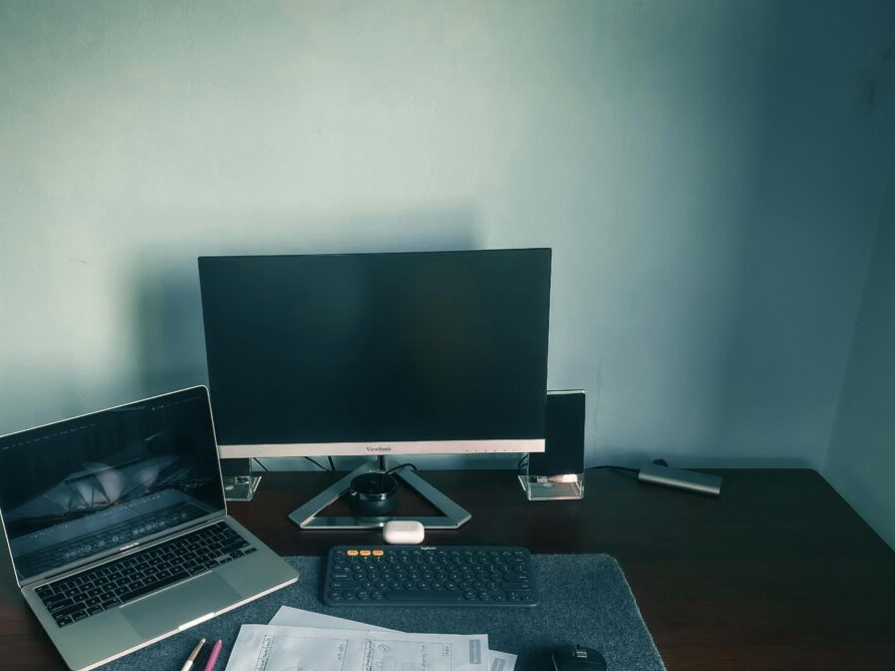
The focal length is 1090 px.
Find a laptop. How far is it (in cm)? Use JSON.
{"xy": [126, 528], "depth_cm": 141.6}
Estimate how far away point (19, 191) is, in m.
1.533
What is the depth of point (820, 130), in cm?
147.3
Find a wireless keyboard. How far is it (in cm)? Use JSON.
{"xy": [429, 576], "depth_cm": 135.4}
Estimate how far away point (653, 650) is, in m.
1.241
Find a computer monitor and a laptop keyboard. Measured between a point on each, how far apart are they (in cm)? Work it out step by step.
Computer monitor: at (378, 353), depth ≈ 144.1 cm
Laptop keyboard: at (141, 573), depth ≈ 136.9 cm
Difference across the image ≈ 40.8 cm
Depth difference = 144.1 - 136.9 = 7.2 cm
Straight-line distance = √(difference across the image² + depth difference²) = √(40.8² + 7.2²) = 41.4 cm
